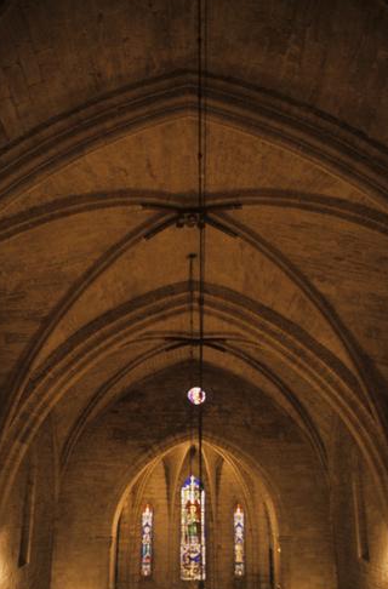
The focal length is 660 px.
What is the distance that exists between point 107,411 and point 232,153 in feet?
39.3

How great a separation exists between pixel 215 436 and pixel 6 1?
15.4m

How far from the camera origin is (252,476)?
77.7 ft

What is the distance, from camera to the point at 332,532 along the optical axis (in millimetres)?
18769

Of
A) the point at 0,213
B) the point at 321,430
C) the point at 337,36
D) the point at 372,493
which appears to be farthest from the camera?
the point at 321,430

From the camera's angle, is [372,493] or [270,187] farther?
[372,493]

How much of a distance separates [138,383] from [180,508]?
7.66 metres

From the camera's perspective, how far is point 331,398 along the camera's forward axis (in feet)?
46.6

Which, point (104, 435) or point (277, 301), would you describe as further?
point (104, 435)

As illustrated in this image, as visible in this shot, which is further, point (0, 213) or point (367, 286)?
point (367, 286)

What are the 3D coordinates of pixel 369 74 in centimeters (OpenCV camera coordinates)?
(198, -248, 738)

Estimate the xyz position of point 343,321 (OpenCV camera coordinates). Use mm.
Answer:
(2894, 524, 12828)

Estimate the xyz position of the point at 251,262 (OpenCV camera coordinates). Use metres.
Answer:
(1.12, -0.63, 12.85)

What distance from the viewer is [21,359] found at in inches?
518

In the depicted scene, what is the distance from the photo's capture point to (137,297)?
47.0 ft

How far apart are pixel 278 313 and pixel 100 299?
3763 mm

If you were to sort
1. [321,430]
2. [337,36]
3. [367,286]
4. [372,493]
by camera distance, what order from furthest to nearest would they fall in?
[321,430] → [372,493] → [367,286] → [337,36]

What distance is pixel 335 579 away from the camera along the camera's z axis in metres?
18.5

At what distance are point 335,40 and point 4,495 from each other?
1055 centimetres

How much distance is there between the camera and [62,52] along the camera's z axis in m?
7.31

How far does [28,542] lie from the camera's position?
54.6 ft

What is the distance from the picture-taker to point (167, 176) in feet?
33.9

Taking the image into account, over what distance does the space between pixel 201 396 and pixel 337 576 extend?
6.03 m
